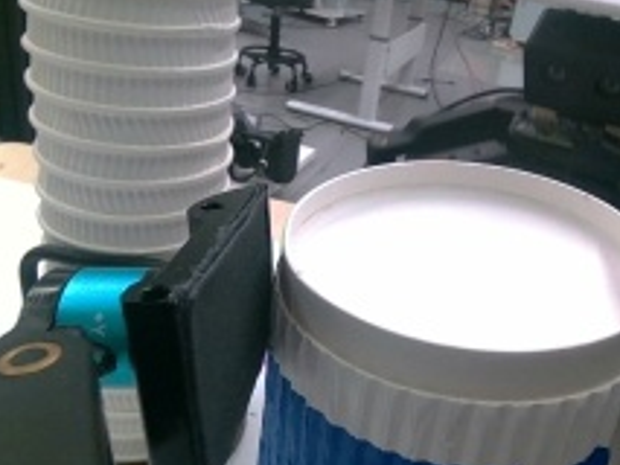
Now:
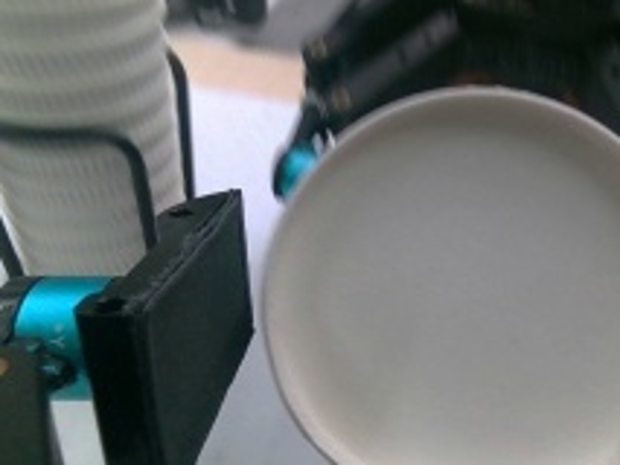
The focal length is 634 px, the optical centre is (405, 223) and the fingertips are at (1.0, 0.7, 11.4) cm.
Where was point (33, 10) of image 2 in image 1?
[121, 149]
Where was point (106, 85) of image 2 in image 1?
[170, 219]
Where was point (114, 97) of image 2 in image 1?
[176, 230]
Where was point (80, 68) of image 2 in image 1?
[151, 202]
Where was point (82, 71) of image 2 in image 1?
[153, 205]
